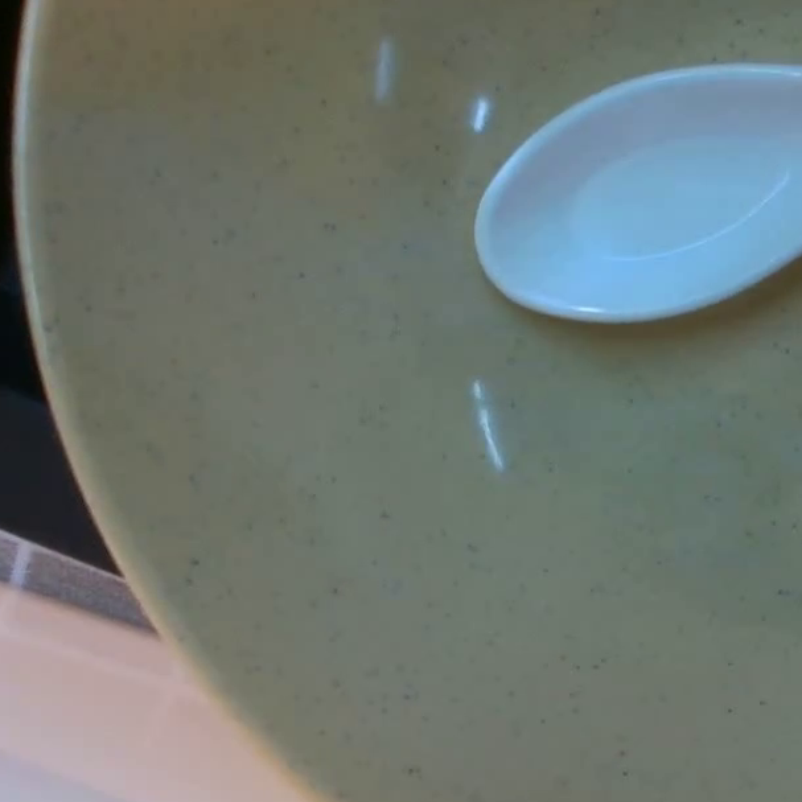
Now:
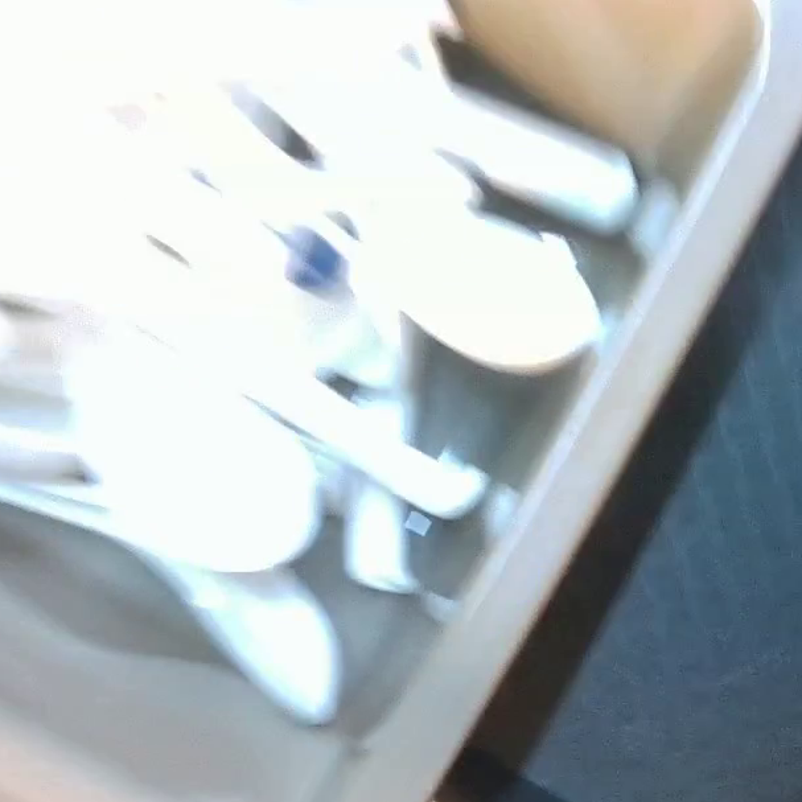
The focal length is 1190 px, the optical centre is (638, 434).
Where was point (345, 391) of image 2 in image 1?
out of view
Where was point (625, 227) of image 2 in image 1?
out of view
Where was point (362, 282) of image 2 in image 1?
out of view
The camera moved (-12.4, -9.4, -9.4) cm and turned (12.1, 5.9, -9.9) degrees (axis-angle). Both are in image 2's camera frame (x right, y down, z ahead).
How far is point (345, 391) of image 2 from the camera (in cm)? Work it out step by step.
In image 1: out of view, so can't triangulate
Depth ~ 31.9 cm
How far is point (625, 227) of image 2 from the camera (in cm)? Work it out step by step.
In image 1: out of view, so can't triangulate
Depth ~ 33.4 cm
